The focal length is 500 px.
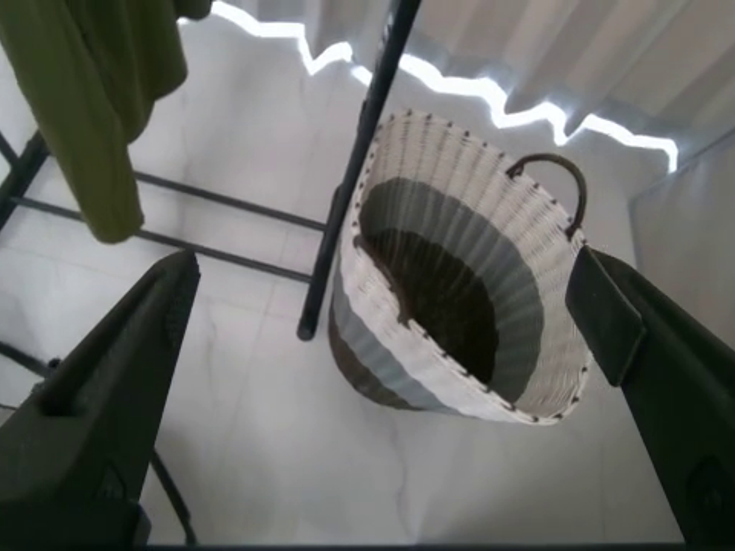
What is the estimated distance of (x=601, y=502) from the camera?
108.3 cm

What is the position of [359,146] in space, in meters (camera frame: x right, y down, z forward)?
(-0.016, -0.205, 0.792)

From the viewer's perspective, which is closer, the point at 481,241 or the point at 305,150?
the point at 481,241

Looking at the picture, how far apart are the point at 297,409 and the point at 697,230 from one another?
108.2 centimetres

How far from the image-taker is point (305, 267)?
1165 millimetres

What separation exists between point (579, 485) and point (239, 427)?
0.737m

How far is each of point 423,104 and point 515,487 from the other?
1026mm

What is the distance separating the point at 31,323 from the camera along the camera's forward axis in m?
0.985

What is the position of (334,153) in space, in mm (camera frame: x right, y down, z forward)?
(-90, -320, 1308)

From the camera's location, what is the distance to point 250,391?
102.6cm

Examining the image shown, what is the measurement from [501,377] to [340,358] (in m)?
0.320

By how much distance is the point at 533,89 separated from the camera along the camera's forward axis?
1419 millimetres

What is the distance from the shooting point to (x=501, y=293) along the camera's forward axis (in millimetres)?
991

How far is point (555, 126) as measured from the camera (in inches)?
59.04

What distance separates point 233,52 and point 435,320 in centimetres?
93.2

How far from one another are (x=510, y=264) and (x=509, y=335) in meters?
0.140

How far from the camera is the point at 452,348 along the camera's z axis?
108.3 cm

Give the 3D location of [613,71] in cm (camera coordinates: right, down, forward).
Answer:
(63.7, -53.3, 131.6)

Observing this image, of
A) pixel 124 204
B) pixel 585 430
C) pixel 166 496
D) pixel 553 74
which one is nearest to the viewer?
pixel 124 204

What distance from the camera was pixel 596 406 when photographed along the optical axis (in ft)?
3.870

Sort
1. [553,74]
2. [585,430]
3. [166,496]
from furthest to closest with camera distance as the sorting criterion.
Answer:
[553,74]
[585,430]
[166,496]

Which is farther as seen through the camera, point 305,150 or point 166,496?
point 305,150

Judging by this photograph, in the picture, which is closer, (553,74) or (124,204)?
(124,204)
